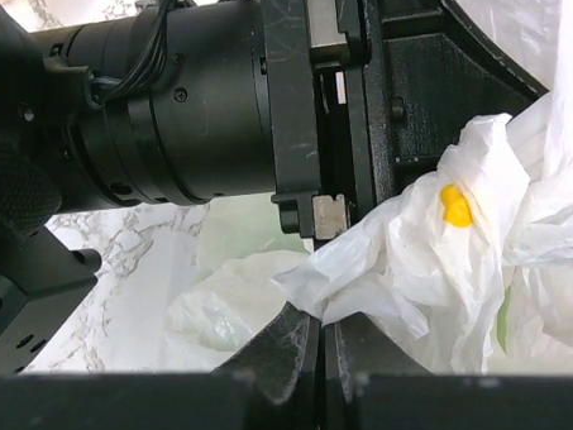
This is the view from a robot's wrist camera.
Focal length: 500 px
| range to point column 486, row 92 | 12.8 cm. |
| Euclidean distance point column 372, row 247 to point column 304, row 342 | 2.9 cm. |
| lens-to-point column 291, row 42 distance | 11.4 cm. |
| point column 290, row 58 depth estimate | 11.4 cm. |
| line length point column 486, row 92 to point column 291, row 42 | 5.4 cm. |
